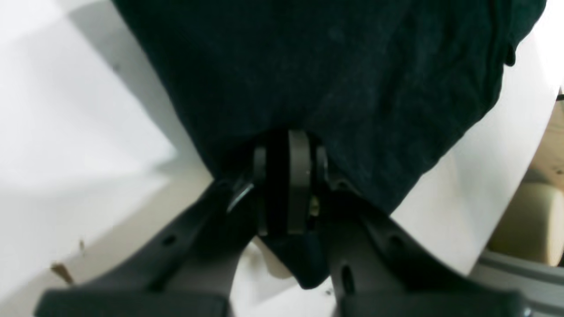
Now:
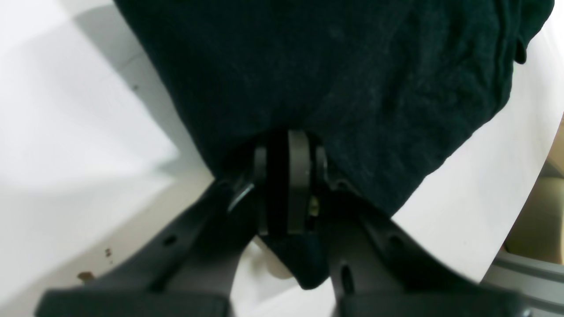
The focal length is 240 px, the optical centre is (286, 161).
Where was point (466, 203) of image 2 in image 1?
[453, 204]
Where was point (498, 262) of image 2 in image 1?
[482, 261]
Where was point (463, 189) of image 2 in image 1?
[451, 190]
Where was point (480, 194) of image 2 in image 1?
[466, 195]
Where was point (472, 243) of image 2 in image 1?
[458, 242]
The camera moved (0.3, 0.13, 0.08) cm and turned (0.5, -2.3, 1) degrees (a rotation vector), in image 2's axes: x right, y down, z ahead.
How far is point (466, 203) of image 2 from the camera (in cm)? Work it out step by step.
Same point in image 1: (453, 204)
Lens distortion: small
With the camera's turn undone = (453, 204) rotated by (-0.5, 2.3, -1) degrees = (469, 204)
Disparity in x = 469 - 466 = 3 px, too small to triangulate
Estimated depth ≈ 19.9 cm
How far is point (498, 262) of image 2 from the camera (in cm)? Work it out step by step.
Same point in image 1: (482, 261)
Lens distortion: small
With the camera's turn undone = (482, 261) rotated by (-0.5, 2.3, -1) degrees = (501, 263)
Disparity in x = 501 - 498 = 3 px, too small to triangulate
Estimated depth ≈ 22.7 cm
